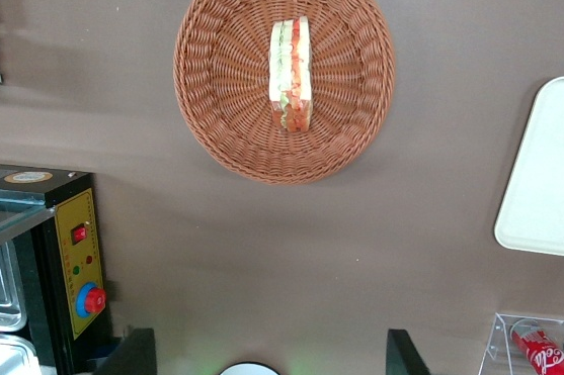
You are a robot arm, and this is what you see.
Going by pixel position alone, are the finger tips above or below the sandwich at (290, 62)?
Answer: below
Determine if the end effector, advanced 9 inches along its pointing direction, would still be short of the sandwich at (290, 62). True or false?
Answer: true
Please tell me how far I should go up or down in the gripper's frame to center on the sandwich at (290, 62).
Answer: up: 6.9 inches
